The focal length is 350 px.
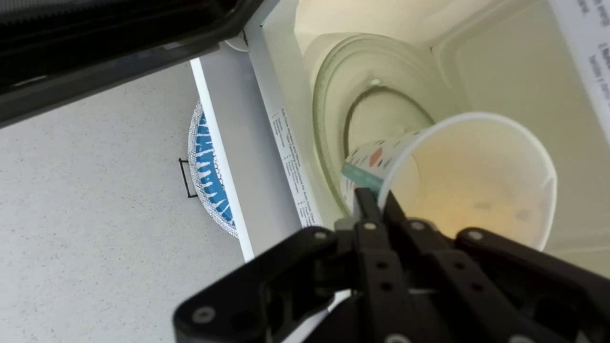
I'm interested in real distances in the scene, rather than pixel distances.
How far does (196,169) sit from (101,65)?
0.588m

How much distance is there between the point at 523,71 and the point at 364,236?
17.10 inches

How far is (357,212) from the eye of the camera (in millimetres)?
149

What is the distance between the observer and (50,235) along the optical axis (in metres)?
0.648

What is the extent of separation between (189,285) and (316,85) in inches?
23.84

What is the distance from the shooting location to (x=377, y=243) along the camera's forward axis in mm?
115

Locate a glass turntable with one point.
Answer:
(329, 86)

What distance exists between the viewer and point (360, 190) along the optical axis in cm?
16.3

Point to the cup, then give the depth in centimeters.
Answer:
(481, 181), 20.0 centimeters

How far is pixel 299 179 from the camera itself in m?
0.313

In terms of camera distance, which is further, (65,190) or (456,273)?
(65,190)

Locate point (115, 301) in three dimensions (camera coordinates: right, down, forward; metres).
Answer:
(-0.372, 0.249, 0.675)

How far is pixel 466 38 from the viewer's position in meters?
0.479

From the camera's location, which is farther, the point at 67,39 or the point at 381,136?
the point at 381,136

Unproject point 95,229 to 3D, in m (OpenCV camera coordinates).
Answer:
(-0.420, 0.113, 0.692)

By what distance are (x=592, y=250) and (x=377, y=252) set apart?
1.449ft

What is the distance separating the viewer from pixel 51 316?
2.014ft

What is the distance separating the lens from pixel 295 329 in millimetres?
112

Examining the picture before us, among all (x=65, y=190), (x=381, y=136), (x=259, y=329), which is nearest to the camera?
(x=259, y=329)
